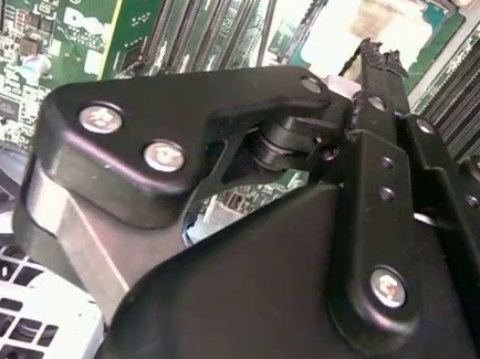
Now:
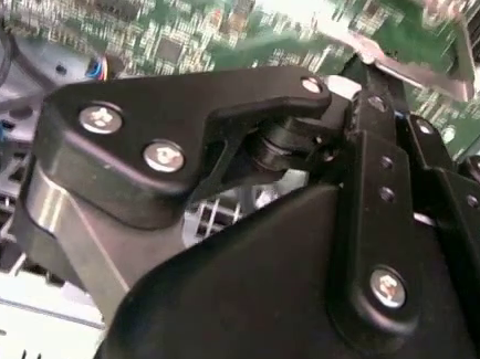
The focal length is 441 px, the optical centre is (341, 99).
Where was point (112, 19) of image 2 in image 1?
hidden
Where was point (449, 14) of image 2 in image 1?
hidden
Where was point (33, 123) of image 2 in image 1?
[8, 211]
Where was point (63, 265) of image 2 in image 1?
on the gripper
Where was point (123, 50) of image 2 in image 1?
hidden
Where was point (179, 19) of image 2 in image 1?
hidden
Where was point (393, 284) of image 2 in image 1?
on the gripper
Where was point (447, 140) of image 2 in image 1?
hidden
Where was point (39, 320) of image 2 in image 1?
out of view
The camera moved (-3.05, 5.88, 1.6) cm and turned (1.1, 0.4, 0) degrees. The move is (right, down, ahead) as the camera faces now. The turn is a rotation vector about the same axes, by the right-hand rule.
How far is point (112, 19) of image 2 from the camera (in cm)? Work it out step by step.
Same point in image 1: hidden, so can't triangulate
Estimated depth ≈ 19.7 cm
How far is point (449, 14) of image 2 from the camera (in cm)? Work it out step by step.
Same point in image 1: hidden, so can't triangulate
Estimated depth ≈ 19.5 cm
